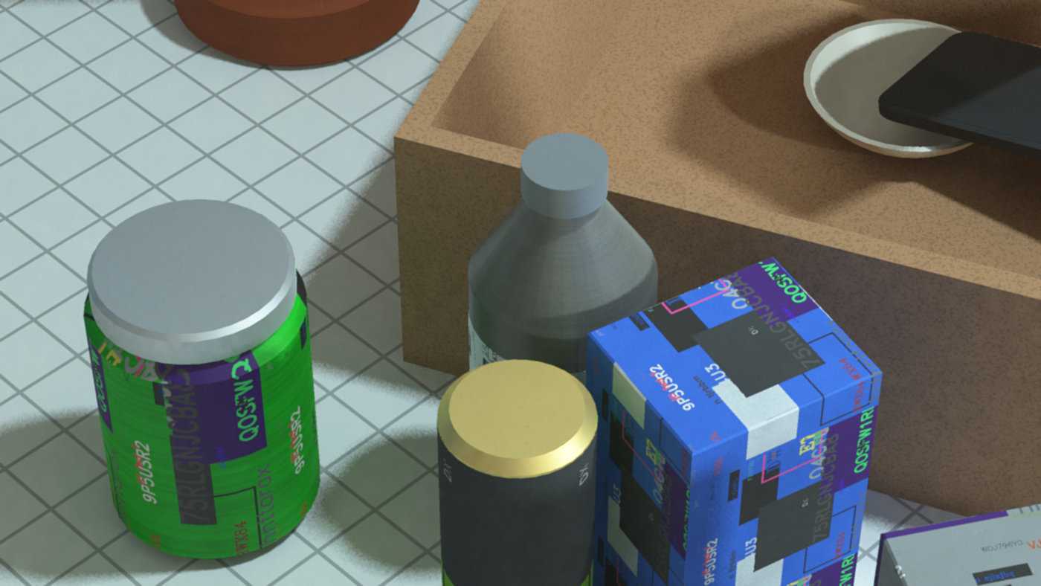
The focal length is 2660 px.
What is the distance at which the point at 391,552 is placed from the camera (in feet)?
3.303

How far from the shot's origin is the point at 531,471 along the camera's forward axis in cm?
86.0

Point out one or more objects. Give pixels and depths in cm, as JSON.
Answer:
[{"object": "jar", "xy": [203, 378], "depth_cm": 93.2}]

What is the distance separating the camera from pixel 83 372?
3.528 ft

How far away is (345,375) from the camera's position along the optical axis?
107.4 centimetres

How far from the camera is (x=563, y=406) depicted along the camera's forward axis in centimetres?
87.7

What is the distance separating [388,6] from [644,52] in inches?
4.68

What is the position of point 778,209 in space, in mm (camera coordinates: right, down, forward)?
(111, -36, 1142)

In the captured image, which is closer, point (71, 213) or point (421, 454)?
point (421, 454)

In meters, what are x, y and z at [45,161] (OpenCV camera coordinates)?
(-0.209, -0.058, 1.169)

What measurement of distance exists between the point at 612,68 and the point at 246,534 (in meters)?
0.326

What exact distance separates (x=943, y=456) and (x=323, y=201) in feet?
0.996

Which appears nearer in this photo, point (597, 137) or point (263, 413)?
point (263, 413)

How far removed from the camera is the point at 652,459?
0.894 meters

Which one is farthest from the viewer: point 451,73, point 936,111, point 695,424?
point 936,111

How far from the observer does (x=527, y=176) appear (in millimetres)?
903

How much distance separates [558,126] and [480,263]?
0.819ft

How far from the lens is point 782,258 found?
3.168 ft
